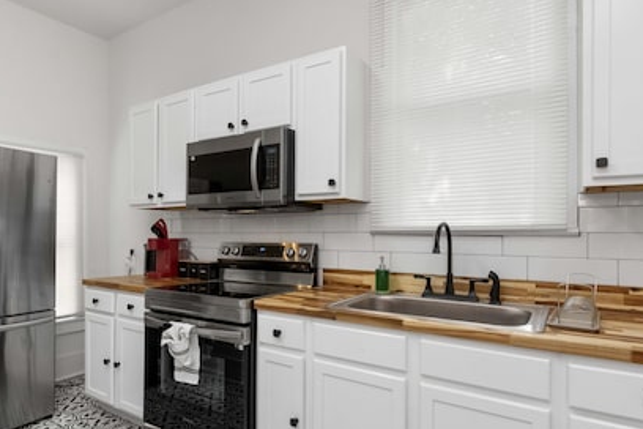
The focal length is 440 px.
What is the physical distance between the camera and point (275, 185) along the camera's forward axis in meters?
2.44

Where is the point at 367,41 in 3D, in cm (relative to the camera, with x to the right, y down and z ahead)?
(27, -100, 261)

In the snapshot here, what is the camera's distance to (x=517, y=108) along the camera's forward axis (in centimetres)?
216

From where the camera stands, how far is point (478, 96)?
2260 mm

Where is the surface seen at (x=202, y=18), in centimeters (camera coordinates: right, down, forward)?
(-93, -152, 345)

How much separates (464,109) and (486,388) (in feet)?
4.57

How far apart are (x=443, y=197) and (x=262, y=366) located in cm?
127

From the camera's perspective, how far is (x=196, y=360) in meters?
2.24

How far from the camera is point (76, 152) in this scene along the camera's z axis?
12.7 ft

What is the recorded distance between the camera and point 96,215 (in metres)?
4.00

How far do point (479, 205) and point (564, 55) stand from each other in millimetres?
766

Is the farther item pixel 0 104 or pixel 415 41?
pixel 0 104

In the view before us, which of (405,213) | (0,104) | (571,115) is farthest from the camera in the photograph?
(0,104)

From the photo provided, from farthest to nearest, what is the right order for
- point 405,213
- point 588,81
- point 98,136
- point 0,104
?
point 98,136 > point 0,104 > point 405,213 > point 588,81

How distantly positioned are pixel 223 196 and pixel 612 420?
2099 millimetres

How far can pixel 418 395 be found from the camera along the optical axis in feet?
5.45

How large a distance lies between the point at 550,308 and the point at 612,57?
1024 mm

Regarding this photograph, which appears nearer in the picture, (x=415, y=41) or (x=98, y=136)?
(x=415, y=41)

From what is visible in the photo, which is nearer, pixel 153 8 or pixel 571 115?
pixel 571 115

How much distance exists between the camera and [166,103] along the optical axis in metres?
3.12

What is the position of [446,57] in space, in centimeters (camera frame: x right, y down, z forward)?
(65, -82, 235)

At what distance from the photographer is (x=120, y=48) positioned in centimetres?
407

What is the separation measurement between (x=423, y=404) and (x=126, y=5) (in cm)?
363
